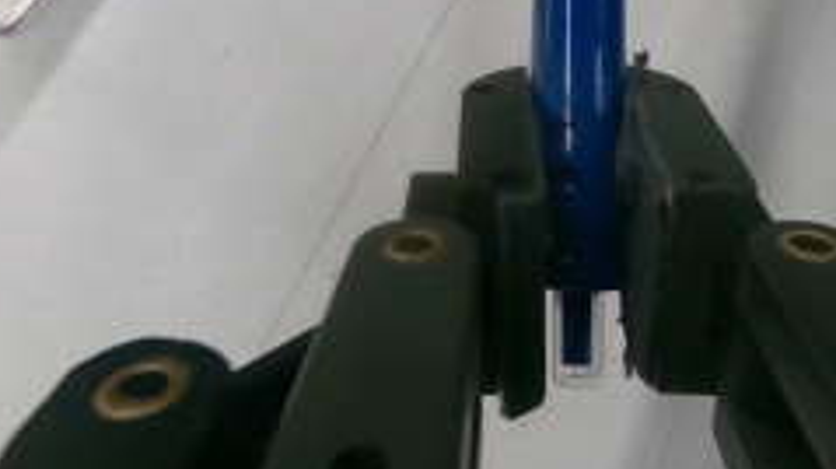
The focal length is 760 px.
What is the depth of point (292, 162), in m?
0.195
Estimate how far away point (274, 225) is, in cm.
18.9
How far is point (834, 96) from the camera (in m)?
0.169
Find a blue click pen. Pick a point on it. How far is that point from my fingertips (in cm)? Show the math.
Where the fingertips would meet: at (551, 173), depth ≈ 10.8 cm
Blue click pen: at (592, 134), depth ≈ 10.5 cm
Ahead = object depth − fingertip depth = 10.5 − 10.8 = -0.3 cm
Right of the fingertips ≈ 0.6 cm
Down from the fingertips ≈ -0.5 cm
Distance = √(ahead² + right² + down²) = √((-0.3)² + 0.6² + (-0.5)²) = 0.8 cm
